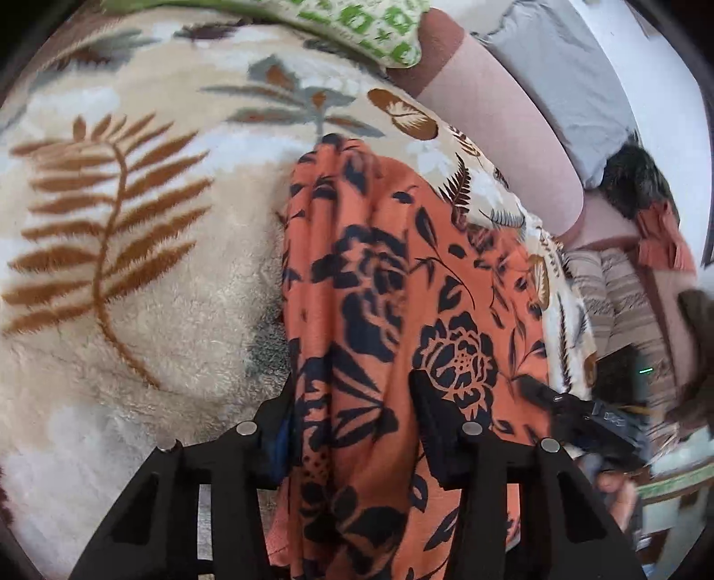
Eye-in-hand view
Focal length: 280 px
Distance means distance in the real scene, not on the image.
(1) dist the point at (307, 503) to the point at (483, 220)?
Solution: That's roughly 375 millimeters.
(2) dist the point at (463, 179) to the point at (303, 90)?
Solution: That's roughly 254 millimeters.
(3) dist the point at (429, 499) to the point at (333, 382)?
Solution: That's roughly 73 millimeters.
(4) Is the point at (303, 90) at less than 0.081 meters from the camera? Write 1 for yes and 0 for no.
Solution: 0
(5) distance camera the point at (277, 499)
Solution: The point at (277, 499) sits about 88 millimeters away.
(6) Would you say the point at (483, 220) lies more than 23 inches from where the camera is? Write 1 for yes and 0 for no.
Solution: 0
